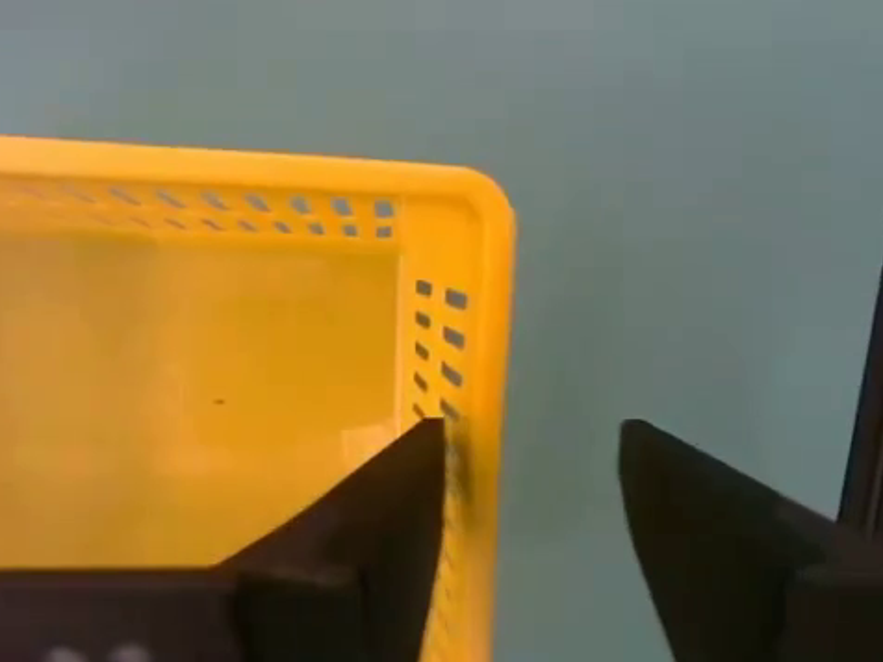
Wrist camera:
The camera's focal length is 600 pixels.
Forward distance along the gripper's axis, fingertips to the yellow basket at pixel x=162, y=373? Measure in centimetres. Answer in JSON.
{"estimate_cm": 4.3}
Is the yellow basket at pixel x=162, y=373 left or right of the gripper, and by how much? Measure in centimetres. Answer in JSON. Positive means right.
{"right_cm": -9.1}
